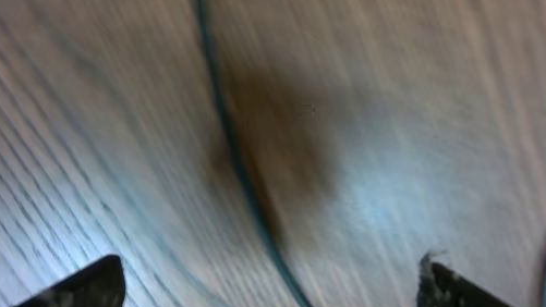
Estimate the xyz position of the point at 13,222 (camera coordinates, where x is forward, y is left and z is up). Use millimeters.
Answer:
(132, 97, -26)

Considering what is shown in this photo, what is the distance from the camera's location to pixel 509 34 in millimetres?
131

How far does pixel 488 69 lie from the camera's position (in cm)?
13.3

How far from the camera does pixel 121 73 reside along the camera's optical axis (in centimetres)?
12.4

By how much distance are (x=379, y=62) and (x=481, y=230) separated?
8.2 cm

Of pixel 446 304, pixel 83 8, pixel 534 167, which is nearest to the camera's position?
pixel 446 304

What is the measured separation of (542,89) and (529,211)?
1.98 inches

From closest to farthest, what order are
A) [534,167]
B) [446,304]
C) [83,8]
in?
[446,304], [83,8], [534,167]

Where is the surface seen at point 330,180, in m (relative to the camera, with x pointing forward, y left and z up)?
(0.137, -0.022, -0.010)

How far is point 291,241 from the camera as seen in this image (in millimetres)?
140

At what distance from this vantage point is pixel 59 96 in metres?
0.124

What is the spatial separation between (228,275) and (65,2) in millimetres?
115

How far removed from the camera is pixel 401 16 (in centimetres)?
12.7

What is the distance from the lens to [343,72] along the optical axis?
129 mm

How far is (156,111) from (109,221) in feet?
0.150

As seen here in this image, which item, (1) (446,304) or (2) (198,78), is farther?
(2) (198,78)

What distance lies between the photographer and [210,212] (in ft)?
0.446

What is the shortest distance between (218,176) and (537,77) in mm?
129

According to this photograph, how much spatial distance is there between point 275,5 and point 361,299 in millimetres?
121

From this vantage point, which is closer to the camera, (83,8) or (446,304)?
(446,304)

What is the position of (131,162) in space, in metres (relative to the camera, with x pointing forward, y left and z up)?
(0.130, 0.052, -0.003)

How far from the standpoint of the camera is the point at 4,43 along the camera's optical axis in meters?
0.120
